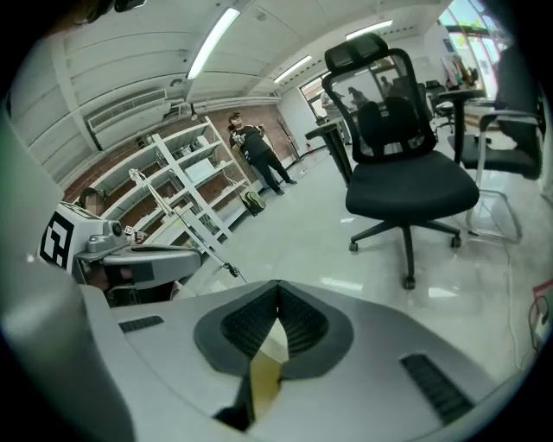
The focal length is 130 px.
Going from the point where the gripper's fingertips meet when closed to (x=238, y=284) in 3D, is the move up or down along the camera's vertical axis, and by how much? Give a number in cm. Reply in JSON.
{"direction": "down", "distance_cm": 53.2}

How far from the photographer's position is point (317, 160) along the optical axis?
3.30 metres

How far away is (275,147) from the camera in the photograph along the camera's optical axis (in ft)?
13.16

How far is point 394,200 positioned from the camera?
339mm

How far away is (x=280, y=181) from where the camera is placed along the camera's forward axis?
3.22 metres

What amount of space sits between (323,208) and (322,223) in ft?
0.82

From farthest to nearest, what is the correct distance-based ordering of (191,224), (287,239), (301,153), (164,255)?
(301,153) → (287,239) → (191,224) → (164,255)

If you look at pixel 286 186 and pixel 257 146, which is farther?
pixel 286 186

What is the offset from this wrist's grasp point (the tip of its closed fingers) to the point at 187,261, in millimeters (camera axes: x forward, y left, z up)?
(11, 90, 8)

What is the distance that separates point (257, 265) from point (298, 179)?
2053mm

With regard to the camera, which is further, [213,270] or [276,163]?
[276,163]

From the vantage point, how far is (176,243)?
1.90 metres

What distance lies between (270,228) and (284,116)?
16.482 feet

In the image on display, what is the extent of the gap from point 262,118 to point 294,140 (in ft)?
5.13

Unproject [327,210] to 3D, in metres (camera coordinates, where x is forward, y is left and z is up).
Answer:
(1.273, -0.504, 0.088)

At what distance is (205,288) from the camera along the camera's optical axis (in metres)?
1.24

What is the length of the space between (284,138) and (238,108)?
1.95m

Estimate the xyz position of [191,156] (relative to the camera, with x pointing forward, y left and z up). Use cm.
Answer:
(168.9, 135.5, 96.9)

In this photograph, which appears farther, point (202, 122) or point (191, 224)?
point (202, 122)

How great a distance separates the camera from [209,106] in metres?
2.20

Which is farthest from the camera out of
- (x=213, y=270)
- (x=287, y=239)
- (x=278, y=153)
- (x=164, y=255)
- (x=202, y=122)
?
(x=278, y=153)

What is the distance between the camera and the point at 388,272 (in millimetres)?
529

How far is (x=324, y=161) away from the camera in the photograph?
2890mm

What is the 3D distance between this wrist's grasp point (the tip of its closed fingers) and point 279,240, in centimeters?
119.8

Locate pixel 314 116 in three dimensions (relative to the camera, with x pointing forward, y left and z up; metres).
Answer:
(3.915, -1.295, 3.742)

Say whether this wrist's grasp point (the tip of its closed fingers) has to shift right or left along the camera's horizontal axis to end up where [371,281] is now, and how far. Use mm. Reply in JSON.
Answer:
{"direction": "right", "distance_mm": 490}

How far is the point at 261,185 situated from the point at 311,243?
9.197 feet
